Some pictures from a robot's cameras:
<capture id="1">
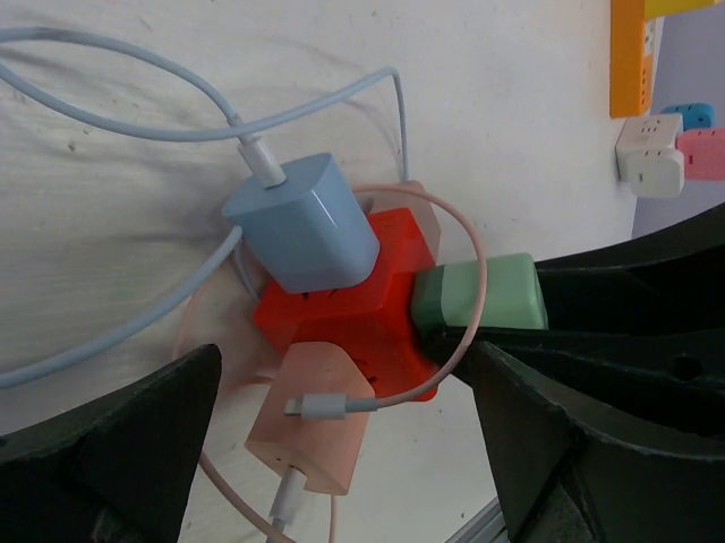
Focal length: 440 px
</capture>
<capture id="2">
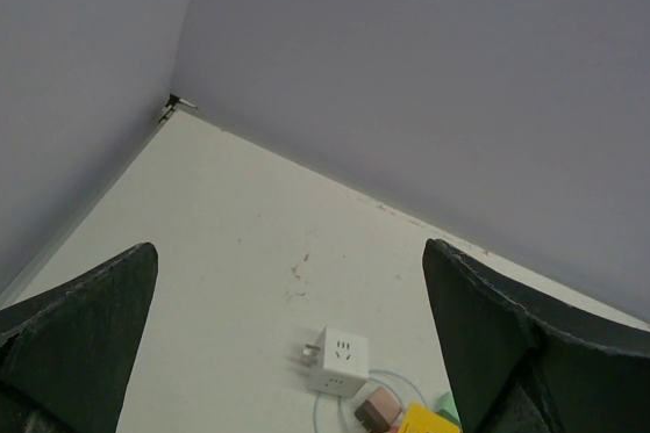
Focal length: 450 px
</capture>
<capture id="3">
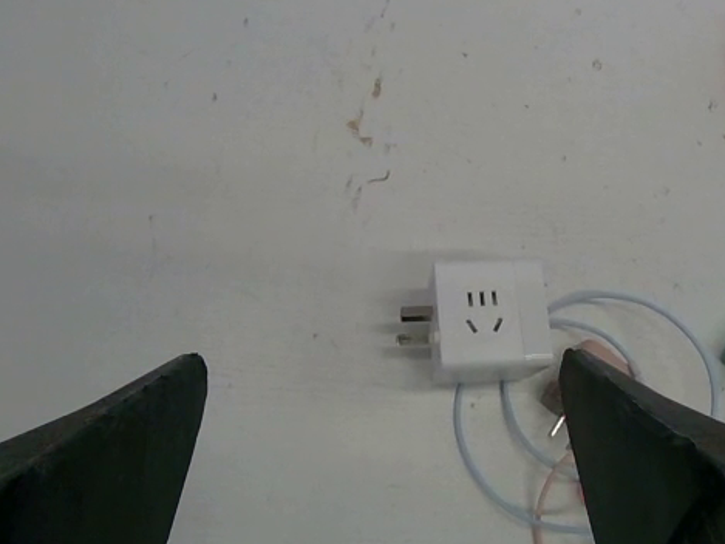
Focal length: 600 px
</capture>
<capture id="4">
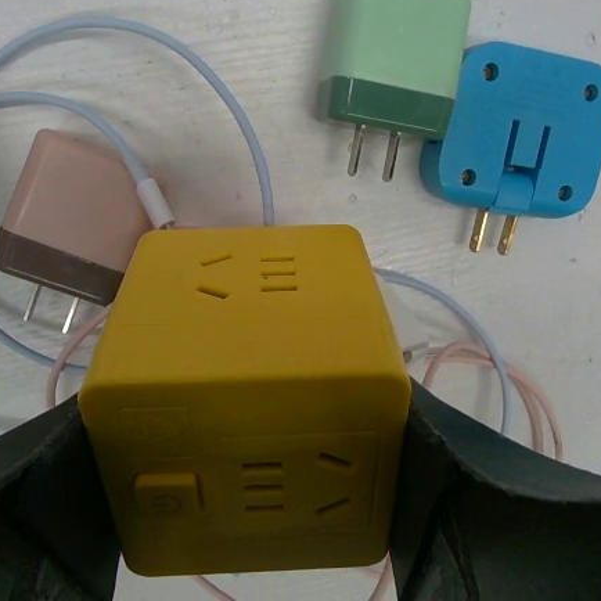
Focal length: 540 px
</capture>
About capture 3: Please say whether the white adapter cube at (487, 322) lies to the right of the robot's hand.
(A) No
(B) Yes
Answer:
B
